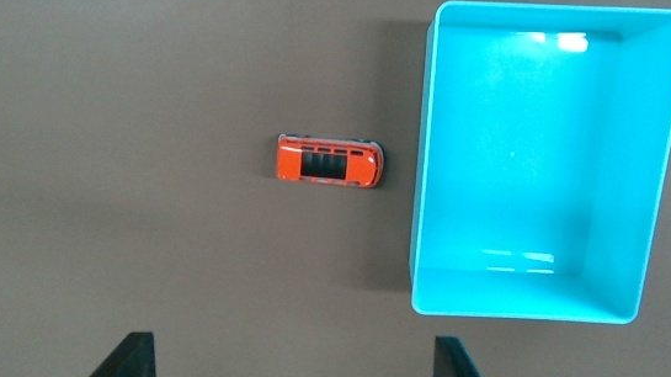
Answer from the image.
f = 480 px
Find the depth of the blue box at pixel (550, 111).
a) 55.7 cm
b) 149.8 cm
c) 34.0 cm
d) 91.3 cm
a)
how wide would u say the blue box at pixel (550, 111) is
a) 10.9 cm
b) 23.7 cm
b)
